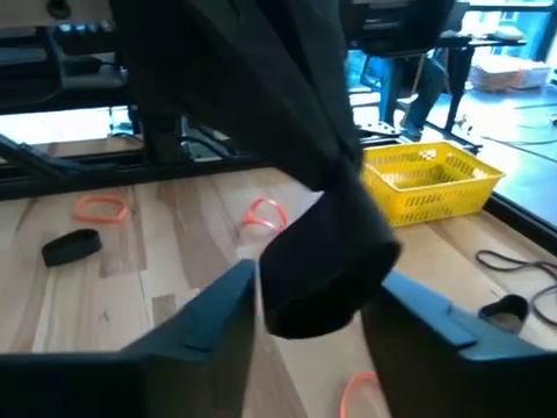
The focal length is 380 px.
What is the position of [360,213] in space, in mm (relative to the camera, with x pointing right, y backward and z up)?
(16, -73, -1)

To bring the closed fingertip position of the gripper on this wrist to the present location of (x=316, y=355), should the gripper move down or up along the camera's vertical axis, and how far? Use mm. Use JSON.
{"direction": "down", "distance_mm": 92}

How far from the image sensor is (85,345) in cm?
28.3

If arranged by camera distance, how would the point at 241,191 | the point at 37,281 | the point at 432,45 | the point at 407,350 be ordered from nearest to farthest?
the point at 407,350, the point at 432,45, the point at 37,281, the point at 241,191

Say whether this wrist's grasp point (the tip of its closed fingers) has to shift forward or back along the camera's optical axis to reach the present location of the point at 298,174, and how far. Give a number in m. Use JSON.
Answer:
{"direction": "back", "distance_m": 0.028}

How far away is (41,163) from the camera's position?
458 mm

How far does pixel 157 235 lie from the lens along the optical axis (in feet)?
1.33

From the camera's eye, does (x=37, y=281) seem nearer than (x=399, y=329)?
No

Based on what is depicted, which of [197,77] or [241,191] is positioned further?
[241,191]

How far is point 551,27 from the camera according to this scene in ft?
14.36

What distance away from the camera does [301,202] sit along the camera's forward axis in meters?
0.47

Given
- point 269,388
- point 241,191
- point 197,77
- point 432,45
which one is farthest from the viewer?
point 241,191

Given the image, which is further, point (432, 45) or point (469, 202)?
point (469, 202)

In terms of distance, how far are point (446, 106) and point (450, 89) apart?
0.654 ft

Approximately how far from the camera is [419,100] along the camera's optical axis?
9.228ft

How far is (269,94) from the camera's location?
3.05 inches

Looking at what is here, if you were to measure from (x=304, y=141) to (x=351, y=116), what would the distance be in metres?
0.01

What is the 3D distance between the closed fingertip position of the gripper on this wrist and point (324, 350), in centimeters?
20.1

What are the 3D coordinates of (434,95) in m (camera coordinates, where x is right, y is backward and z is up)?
(1.148, -2.762, 0.832)

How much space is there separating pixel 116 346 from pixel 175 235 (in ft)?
0.48

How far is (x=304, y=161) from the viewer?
0.255 ft

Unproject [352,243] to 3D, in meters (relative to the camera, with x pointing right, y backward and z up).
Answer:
(0.014, -0.073, -0.007)

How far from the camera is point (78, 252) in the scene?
362 millimetres

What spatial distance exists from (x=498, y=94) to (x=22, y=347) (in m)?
4.88

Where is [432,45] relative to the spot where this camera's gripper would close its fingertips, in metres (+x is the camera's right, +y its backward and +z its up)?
(0.057, -0.053, 0.089)

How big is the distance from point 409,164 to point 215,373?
50.4 cm

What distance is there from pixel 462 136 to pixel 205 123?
11.168 ft
